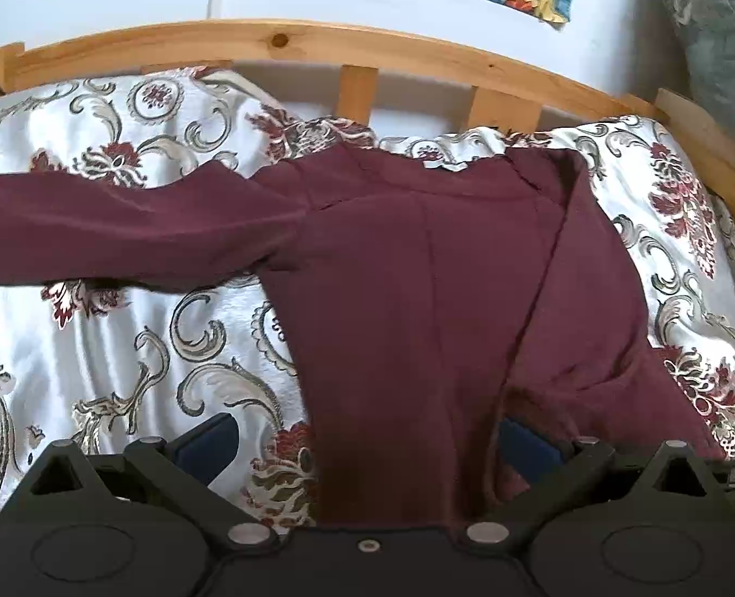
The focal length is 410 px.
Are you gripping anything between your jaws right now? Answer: No, your jaws are open and not gripping anything.
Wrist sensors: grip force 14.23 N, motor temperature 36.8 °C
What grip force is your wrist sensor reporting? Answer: 14.23 N
Farther one, the curved wooden bed rail at (310, 44) or the floral satin bedspread at (92, 356)? Answer: curved wooden bed rail
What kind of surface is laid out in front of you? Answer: A bed with shiny floral bedding
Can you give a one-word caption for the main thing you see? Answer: Sweater
